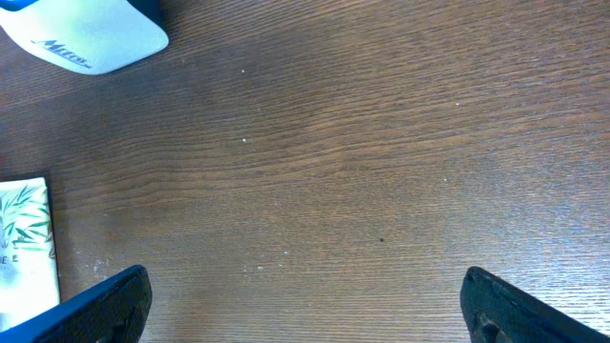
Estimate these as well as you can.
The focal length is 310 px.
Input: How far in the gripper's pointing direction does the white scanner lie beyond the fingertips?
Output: 0.146 m
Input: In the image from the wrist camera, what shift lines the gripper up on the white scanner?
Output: 0.140 m left, 0.068 m up
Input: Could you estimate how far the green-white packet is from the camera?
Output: 0.260 m
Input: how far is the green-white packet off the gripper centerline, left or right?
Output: 0.232 m left
